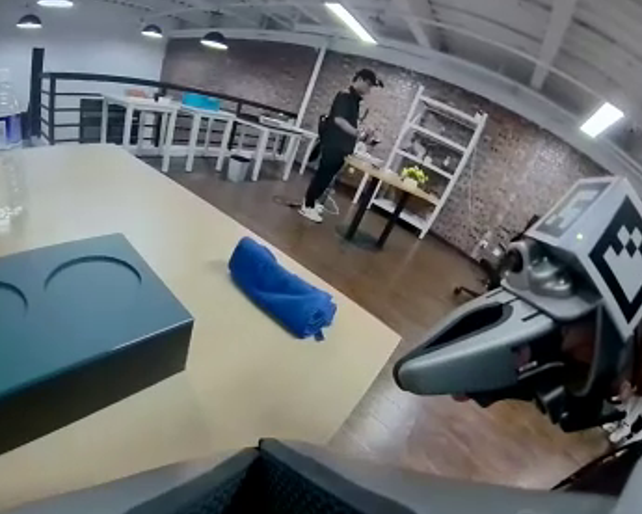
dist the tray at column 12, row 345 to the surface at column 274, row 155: 514.9 cm
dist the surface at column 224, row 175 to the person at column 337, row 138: 148.3 cm
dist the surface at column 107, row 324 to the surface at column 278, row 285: 21.6 cm
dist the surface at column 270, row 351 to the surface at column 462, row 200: 476.5 cm
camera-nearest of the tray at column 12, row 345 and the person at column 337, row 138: the tray
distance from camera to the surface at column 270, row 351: 29.2 cm
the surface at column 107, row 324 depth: 15.3 cm
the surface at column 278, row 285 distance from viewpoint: 34.7 cm
